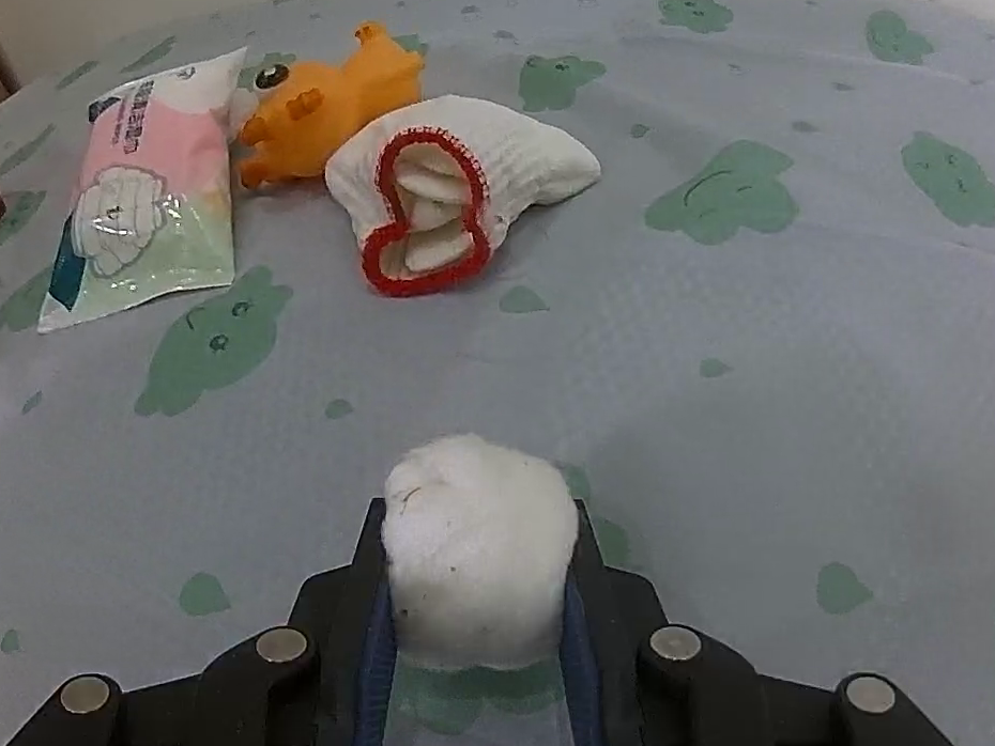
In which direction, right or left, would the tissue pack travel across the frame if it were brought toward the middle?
right
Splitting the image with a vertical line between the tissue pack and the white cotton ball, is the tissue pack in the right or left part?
left
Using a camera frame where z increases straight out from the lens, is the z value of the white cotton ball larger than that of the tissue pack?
no
